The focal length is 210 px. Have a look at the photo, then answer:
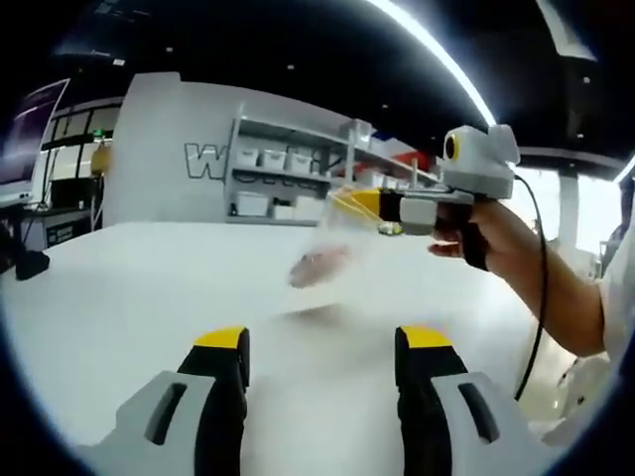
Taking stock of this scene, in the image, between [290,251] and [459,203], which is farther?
[290,251]

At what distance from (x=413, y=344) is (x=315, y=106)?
142.01 inches

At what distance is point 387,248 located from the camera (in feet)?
2.373

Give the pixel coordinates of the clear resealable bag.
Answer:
(331,248)

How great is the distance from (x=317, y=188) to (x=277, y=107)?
56.34 inches

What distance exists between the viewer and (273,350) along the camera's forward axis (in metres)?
0.152

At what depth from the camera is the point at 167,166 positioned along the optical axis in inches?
78.20

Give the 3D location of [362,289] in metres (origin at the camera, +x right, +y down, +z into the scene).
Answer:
(0.065, 0.081, 0.317)

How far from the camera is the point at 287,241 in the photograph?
68.7cm

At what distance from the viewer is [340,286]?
12.73 inches

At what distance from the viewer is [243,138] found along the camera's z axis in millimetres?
2447

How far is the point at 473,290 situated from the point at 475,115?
12.667ft

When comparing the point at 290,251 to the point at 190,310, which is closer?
the point at 190,310

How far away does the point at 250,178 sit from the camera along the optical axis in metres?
2.662

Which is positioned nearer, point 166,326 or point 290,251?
point 166,326

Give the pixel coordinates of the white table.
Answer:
[130, 288]

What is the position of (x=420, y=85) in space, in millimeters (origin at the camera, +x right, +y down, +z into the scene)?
(1434, -2184, 2216)

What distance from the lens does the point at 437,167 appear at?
3.910 metres

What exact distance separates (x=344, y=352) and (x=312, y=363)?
32 millimetres
